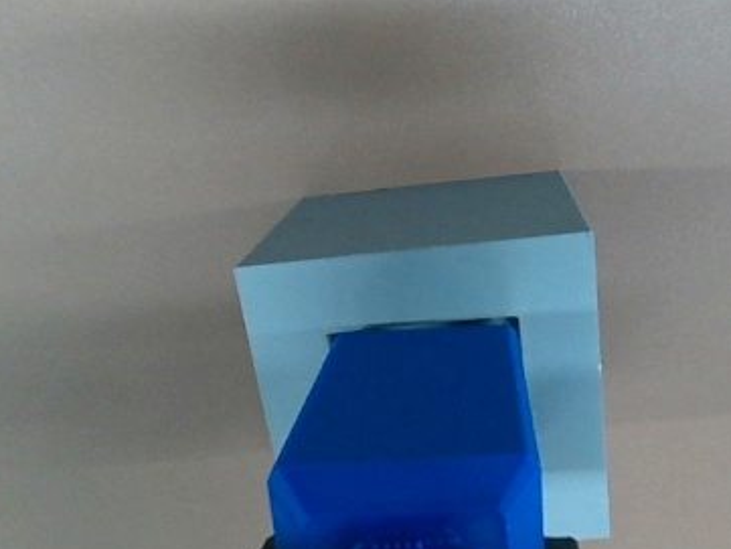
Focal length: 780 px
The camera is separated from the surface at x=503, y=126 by 10.0 in.
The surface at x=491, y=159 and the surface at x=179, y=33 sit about 4.3 in from each other.
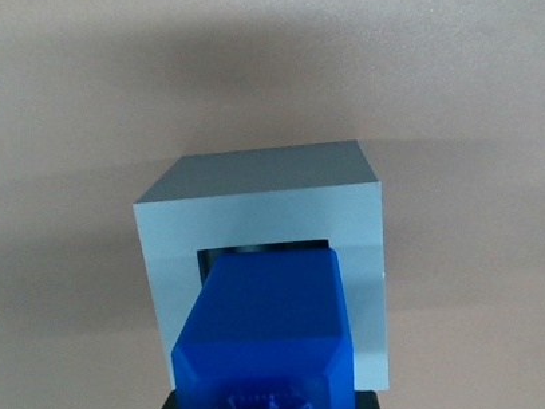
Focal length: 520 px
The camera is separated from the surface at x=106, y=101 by 10.1 in.
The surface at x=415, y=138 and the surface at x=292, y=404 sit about 6.4 in from each other.
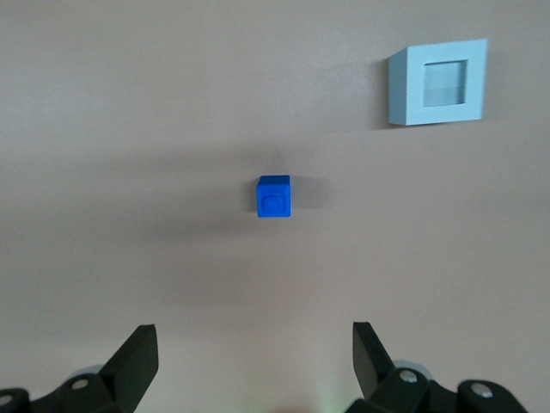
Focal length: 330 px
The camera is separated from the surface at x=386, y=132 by 19.0 in.
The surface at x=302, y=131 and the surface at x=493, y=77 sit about 10.8 in from each other.
